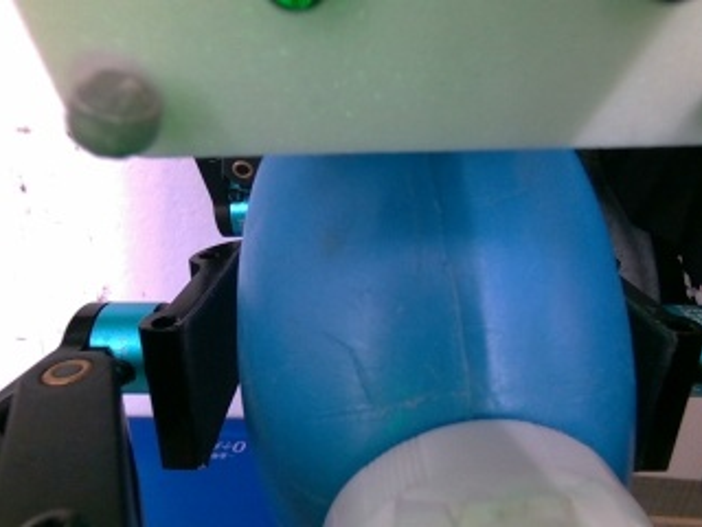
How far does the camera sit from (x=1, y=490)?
0.165 ft

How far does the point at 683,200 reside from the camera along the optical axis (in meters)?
0.340

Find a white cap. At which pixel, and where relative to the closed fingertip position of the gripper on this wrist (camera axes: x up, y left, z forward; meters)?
[483, 488], offset (-0.016, -0.003, -0.063)

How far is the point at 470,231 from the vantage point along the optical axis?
0.210 ft

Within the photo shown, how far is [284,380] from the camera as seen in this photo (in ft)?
0.207

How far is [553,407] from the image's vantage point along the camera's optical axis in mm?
61

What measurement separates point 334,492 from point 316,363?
16 mm

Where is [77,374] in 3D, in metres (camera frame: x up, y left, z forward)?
(-0.016, 0.040, 0.070)

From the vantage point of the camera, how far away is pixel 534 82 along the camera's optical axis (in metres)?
0.042

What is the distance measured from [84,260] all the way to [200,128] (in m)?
0.268

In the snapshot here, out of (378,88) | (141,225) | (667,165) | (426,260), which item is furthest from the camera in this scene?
(667,165)

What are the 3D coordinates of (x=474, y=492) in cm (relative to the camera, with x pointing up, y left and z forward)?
(-2.4, -1.3, 5.0)

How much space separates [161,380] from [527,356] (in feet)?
0.190

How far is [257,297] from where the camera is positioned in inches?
2.66

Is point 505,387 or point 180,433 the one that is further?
point 180,433

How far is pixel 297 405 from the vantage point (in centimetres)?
6.2

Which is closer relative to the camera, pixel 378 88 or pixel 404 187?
pixel 378 88

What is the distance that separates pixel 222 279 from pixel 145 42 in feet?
0.195
